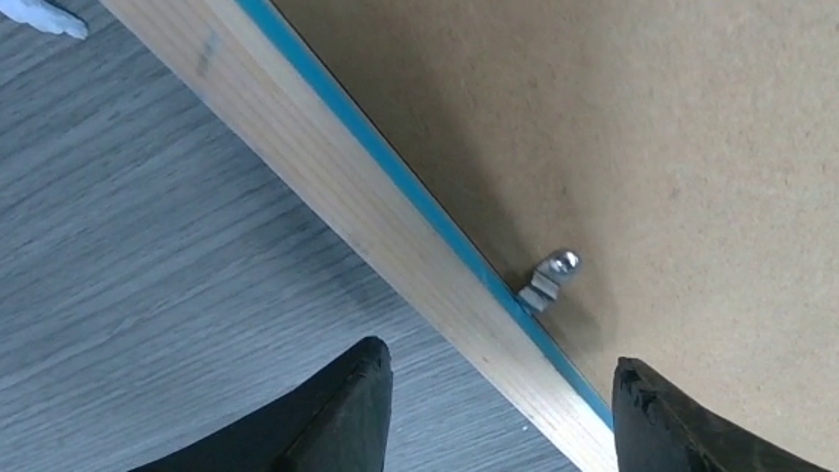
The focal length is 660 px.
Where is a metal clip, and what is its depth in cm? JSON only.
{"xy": [557, 267], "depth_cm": 15.0}
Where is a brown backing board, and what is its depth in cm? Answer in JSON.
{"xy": [812, 114], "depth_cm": 13.1}
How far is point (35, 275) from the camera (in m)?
0.135
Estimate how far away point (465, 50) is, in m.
0.114
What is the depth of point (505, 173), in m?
0.132
